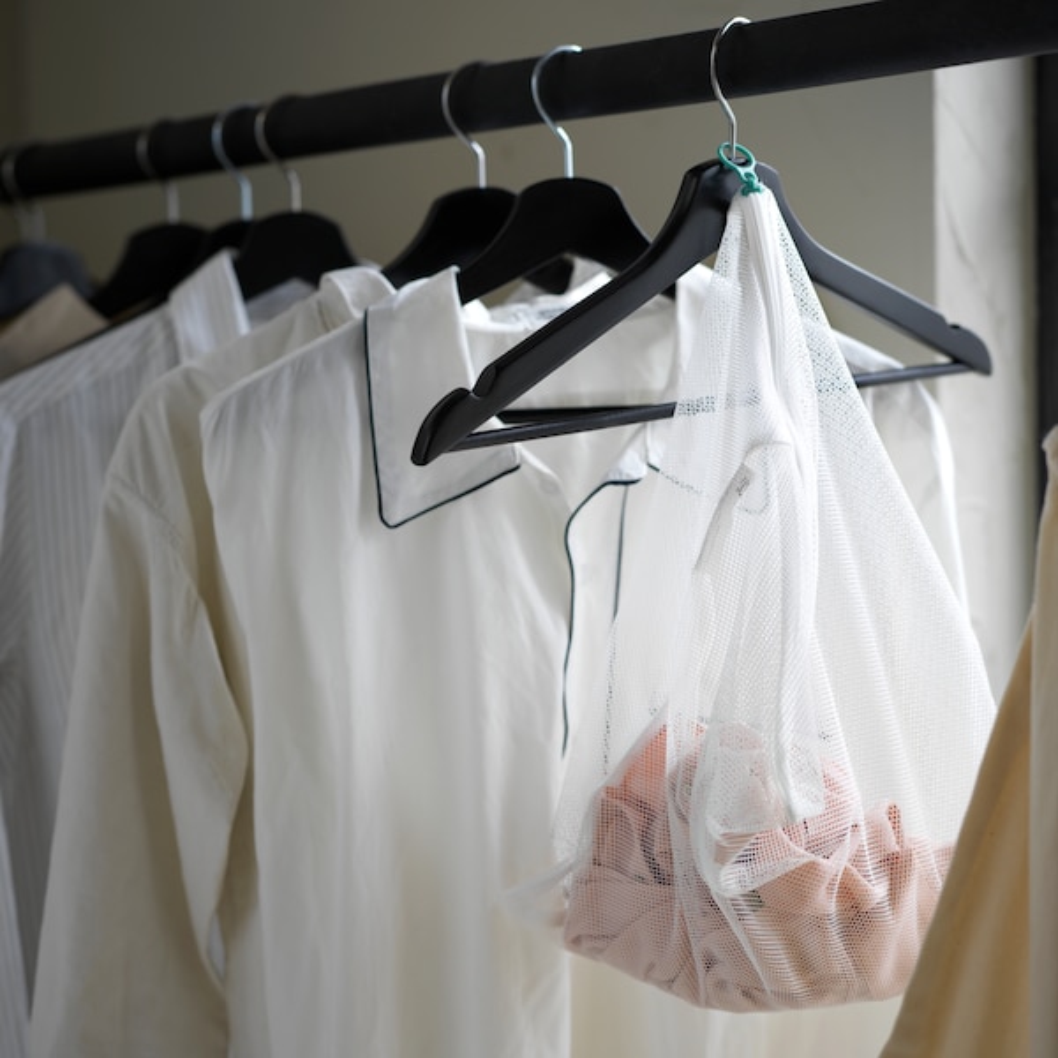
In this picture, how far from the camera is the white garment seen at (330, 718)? 169.5cm, roughly.
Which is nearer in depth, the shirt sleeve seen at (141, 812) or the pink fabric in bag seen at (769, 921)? The pink fabric in bag.
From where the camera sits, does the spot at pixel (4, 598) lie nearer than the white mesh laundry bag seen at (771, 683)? No.
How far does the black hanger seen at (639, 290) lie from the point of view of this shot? Depth: 157.6cm.
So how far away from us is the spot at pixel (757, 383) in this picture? 153.7cm from the camera.
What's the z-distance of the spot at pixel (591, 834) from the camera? It's about 154.8cm away.
